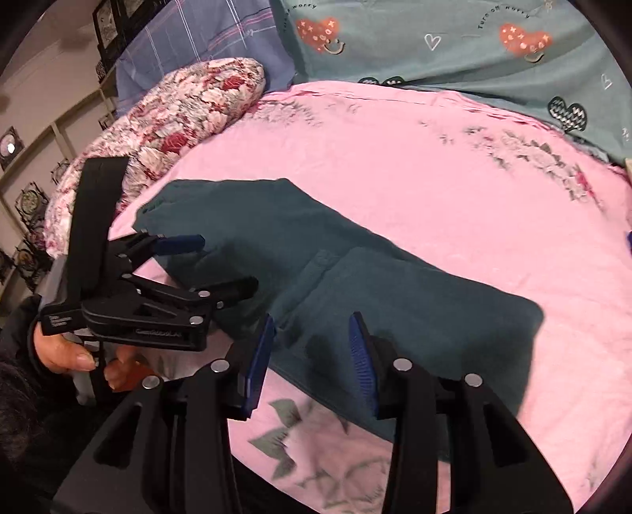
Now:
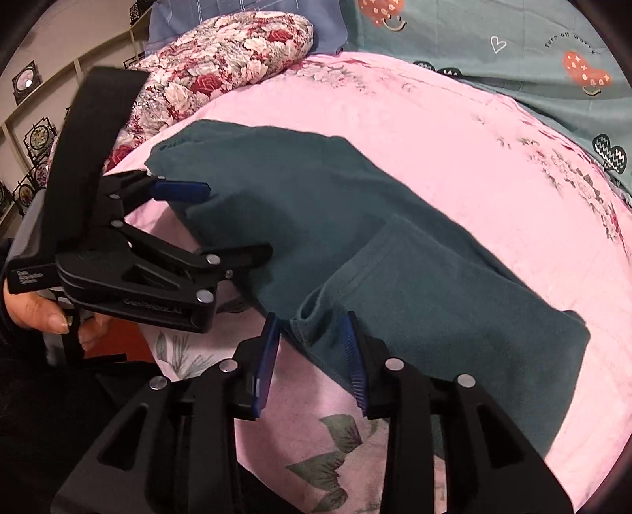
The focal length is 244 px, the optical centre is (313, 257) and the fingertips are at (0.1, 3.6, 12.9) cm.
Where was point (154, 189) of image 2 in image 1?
[156, 246]
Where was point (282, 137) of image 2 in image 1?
[240, 187]
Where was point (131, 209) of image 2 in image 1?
[137, 265]
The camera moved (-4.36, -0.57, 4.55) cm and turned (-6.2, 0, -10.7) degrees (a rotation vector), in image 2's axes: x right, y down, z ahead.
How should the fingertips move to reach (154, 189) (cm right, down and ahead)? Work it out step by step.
Match in image 1: (156, 246)
Lens distortion: too large to triangulate
Depth ≈ 15.6 cm
Right of the camera ≈ -12.5 cm
Down from the camera ≈ -5.4 cm
From the fingertips = (right, down, depth) - fingertips = (-12.5, -5.4, 15.6) - (0.1, 3.6, 12.9) = (-12.6, -9.0, 2.7) cm
Between the fingers? no
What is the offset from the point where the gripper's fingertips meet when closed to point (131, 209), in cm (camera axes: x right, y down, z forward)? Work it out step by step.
Match in image 1: (137, 265)
Lens distortion: too large to triangulate
Depth ≈ 13.9 cm
Right of the camera ≈ -13.3 cm
Down from the camera ≈ -3.5 cm
From the fingertips = (right, down, depth) - fingertips = (-13.3, -3.5, 13.9) - (0.1, 3.6, 12.9) = (-13.4, -7.1, 1.0) cm
Between the fingers? no
